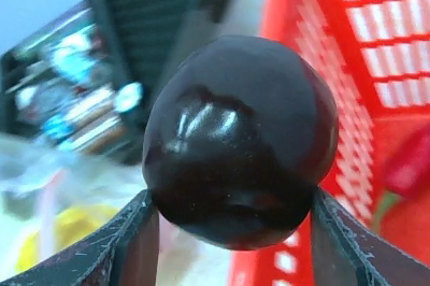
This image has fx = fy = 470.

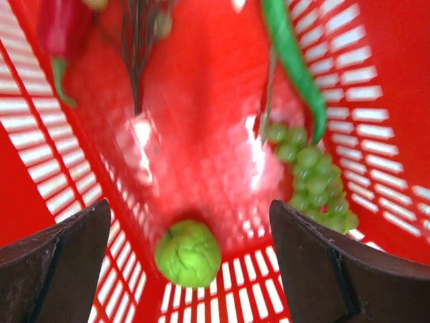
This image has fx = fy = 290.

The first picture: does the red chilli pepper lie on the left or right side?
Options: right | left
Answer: right
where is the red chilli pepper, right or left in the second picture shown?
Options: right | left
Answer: left
